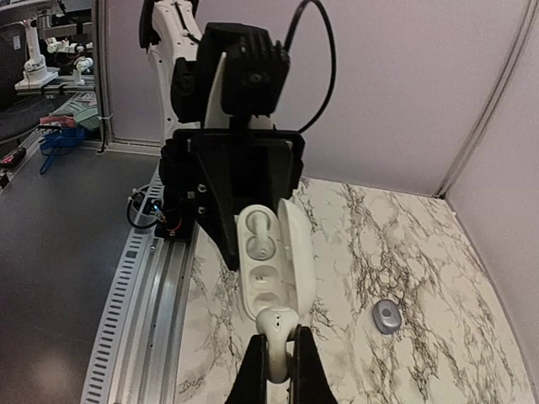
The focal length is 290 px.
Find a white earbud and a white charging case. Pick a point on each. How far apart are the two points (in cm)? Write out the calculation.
White earbud: at (278, 321), depth ≈ 9.0 cm
White charging case: at (281, 279), depth ≈ 14.9 cm
Gap across the image ≈ 0.5 cm
Depth gap = 14.9 - 9.0 = 5.9 cm
Total distance = sqrt(gap across the image^2 + depth gap^2) = sqrt(0.5^2 + 5.9^2) = 5.9 cm
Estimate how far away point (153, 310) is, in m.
0.398
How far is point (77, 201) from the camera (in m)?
0.525
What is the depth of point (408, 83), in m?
0.628
